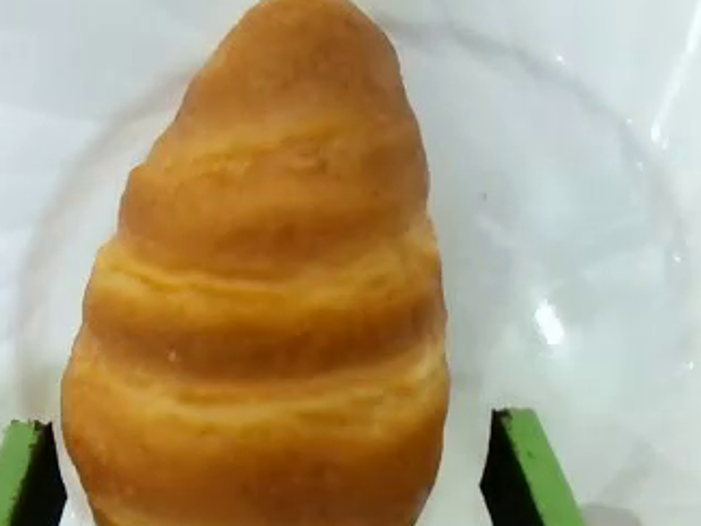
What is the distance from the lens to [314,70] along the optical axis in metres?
0.112

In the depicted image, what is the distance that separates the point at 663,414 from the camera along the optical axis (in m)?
0.168

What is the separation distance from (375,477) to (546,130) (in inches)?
2.72

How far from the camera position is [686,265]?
0.502ft

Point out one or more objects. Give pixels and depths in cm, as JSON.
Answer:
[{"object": "white plate", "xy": [669, 120], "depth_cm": 13.9}, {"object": "bread", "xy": [258, 314], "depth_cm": 11.4}]

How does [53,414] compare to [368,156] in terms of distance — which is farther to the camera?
[53,414]

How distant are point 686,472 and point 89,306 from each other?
5.54 inches

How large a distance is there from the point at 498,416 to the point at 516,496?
0.063ft

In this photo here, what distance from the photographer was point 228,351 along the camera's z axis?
0.114 m

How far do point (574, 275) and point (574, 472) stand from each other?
5.0 cm

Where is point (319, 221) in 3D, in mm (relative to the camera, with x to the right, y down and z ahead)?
(-5, -6, 114)

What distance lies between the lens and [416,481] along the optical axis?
4.99 inches

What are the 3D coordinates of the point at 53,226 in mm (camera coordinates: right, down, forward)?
(-56, -7, 139)

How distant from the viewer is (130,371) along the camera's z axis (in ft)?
0.388

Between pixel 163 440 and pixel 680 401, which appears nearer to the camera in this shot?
pixel 163 440

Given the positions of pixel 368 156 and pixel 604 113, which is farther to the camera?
pixel 604 113

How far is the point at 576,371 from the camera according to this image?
163 millimetres

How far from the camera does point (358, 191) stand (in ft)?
0.380
